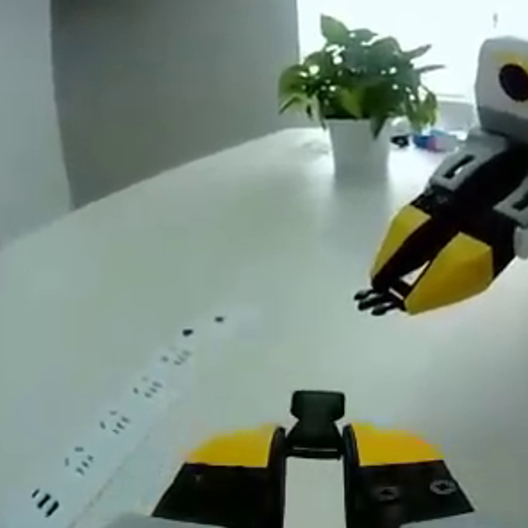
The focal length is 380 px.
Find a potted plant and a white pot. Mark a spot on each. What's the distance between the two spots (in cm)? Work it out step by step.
Potted plant: at (361, 82), depth ~ 71.6 cm
White pot: at (361, 154), depth ~ 82.8 cm
Gap across the image ~ 12.7 cm
Depth gap = 82.8 - 71.6 = 11.2 cm
Total distance = sqrt(gap across the image**2 + depth gap**2) = sqrt(12.7**2 + 11.2**2) = 16.9 cm
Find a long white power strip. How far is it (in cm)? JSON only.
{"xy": [40, 511], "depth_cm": 15.0}
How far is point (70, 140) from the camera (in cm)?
264.7
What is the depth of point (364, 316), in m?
0.346
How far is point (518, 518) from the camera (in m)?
0.146
